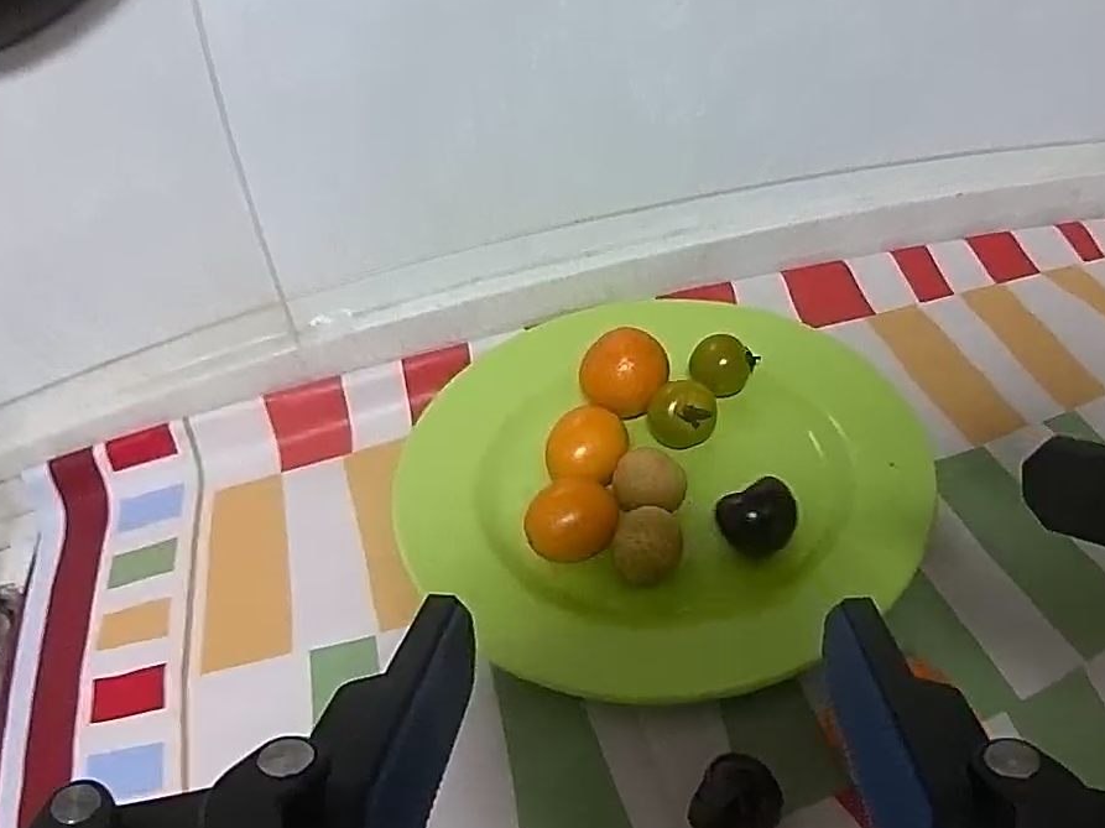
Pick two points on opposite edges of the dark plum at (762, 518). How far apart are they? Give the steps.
Physical size: about 2.9 cm
Edge pixels: (724, 537), (796, 503)
Size in pixels = sqrt((796 - 724)^2 + (537 - 503)^2) = 80 px
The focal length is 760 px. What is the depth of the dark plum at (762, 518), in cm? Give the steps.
Distance = focal length * physical size / size in pixels = 760 * 2.9 / 80 = 27.6 cm
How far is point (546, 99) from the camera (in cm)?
32.8
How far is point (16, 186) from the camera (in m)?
0.24
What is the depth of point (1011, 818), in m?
0.07
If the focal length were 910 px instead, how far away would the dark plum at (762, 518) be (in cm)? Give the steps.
Distance = focal length * physical size / size in pixels = 910 * 2.9 / 80 = 33.0 cm
